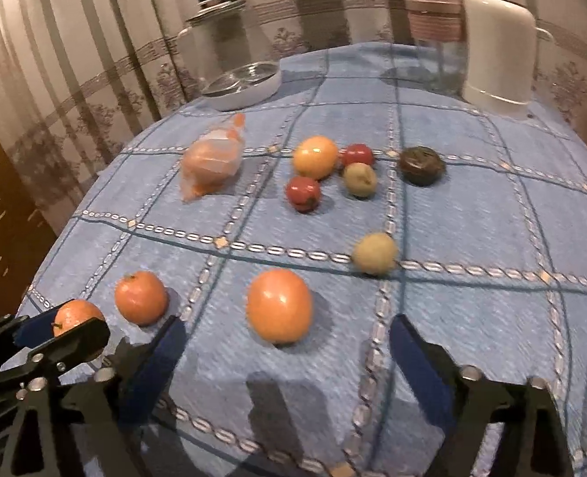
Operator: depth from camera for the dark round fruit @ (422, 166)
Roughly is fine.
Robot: 20 centimetres
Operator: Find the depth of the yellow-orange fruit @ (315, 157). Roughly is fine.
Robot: 22 centimetres
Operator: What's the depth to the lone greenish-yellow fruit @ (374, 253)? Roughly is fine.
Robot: 16 centimetres
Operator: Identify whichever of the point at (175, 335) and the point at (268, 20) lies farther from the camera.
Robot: the point at (268, 20)
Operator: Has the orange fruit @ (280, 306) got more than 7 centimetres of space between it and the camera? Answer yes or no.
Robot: yes
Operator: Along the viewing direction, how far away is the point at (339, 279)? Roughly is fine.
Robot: 17 centimetres
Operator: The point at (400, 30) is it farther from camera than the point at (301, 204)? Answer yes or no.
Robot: yes
